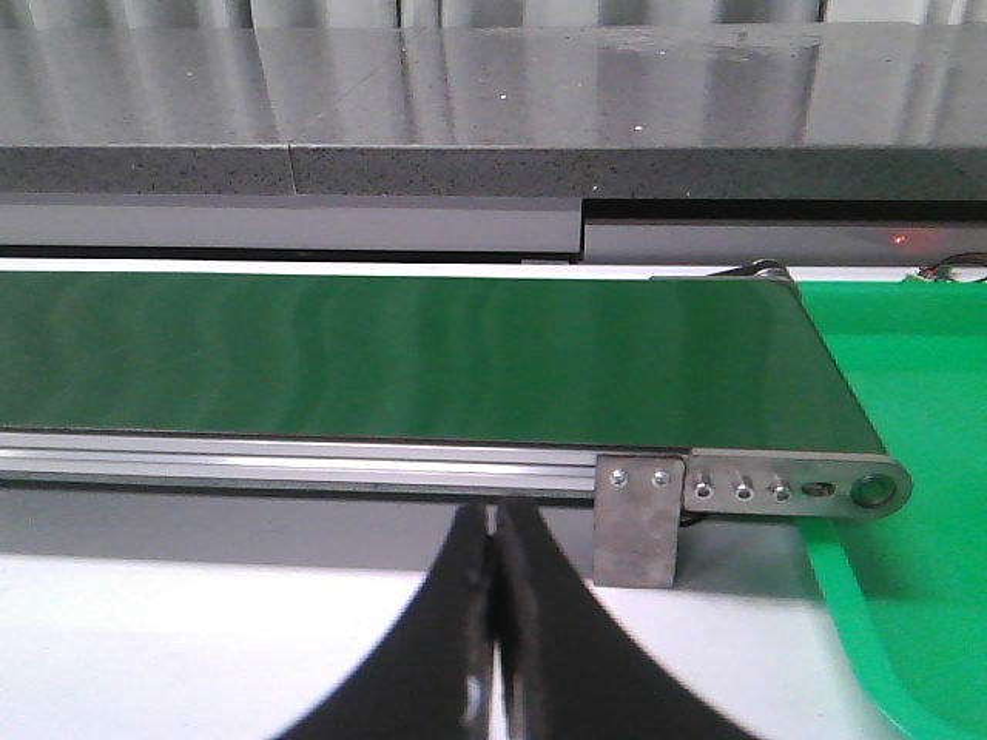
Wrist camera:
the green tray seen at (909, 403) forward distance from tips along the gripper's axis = 12 inches
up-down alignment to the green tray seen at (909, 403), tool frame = Down 4 inches
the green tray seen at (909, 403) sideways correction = Right 9 inches
